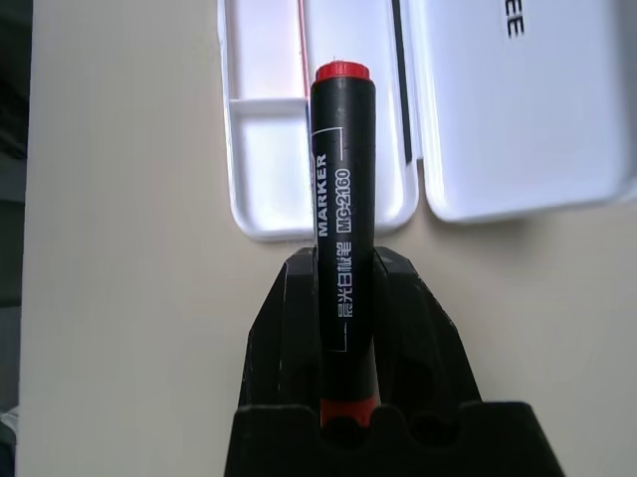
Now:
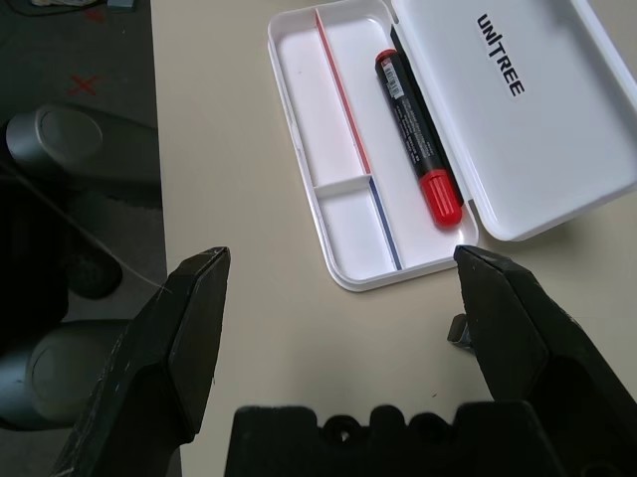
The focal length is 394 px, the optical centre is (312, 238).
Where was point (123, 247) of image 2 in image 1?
hidden
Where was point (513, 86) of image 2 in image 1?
[511, 22]
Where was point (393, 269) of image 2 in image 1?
[311, 223]
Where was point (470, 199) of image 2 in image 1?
[420, 157]
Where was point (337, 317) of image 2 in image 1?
[233, 267]
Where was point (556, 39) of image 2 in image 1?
out of view
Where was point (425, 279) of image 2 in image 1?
hidden
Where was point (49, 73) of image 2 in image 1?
out of view
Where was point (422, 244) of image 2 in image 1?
hidden
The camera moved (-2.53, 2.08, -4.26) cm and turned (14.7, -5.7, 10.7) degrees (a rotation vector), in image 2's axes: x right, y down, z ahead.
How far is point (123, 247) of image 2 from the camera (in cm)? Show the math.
In image 1: hidden, so can't triangulate
Depth ≈ 106.8 cm
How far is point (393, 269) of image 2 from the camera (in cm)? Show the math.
In image 1: (311, 223)
Lens distortion: small
Corrected for the turn = (311, 223) rotated by (-14.7, 5.7, -10.7) degrees = (358, 322)
Disparity in y = 322 − 269 = 53 px
Pixels from centre = 322 − 238 = 84 px
Depth = (focal length × move down − pixels from centre × move ahead) ÷ disparity = (394 × 2.08 − 84 × (-4.26)) ÷ 53 = (819.52 − (-357.84)) ÷ 53 = 1177.36 ÷ 53 = 22.2 cm
